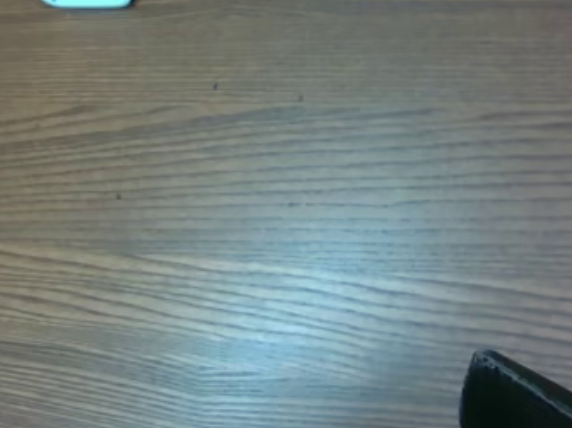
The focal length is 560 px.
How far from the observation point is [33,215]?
1.368ft

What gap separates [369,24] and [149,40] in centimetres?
17.9

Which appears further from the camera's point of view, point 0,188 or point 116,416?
point 0,188

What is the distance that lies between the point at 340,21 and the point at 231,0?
0.092m

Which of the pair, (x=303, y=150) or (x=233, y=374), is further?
(x=303, y=150)

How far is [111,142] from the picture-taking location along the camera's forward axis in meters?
0.428

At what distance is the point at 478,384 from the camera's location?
9.8 centimetres

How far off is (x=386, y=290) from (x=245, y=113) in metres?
0.165

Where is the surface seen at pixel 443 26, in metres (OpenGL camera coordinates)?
(0.116, 0.142, -0.433)

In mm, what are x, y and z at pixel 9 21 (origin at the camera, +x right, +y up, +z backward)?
(-254, 178, -465)

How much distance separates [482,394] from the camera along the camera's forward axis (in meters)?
0.097

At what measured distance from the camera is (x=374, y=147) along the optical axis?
413 millimetres

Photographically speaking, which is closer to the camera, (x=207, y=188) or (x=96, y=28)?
(x=207, y=188)

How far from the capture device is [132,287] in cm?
39.8

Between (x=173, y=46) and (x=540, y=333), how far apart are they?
333 millimetres

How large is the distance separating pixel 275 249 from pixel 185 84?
6.05 inches

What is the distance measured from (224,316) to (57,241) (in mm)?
144

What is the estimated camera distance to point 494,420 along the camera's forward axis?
93 mm

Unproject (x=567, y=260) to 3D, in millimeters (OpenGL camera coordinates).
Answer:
(175, -28, -386)

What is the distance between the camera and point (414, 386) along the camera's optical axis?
373 mm

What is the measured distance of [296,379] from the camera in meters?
0.377
